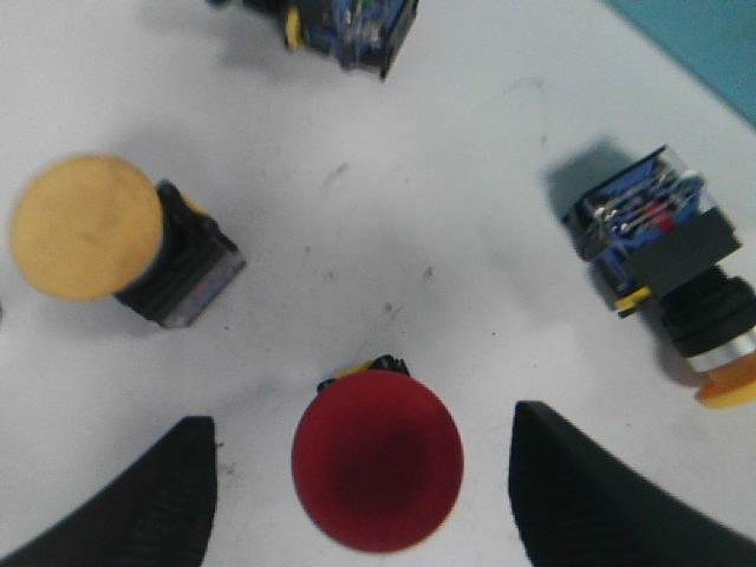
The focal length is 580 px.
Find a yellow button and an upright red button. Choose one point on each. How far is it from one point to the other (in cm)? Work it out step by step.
Yellow button: at (86, 227), depth: about 14.1 cm
Upright red button: at (377, 473), depth: about 12.8 cm
Offset across the image: about 8.9 cm
Depth offset = 14.1 - 12.8 = 1.3 cm
Distance = sqrt(offset across the image^2 + depth offset^2) = sqrt(8.9^2 + 1.3^2) = 9.0 cm
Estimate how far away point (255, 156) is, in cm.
22.1
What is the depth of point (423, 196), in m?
0.215
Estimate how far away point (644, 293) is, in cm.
17.9
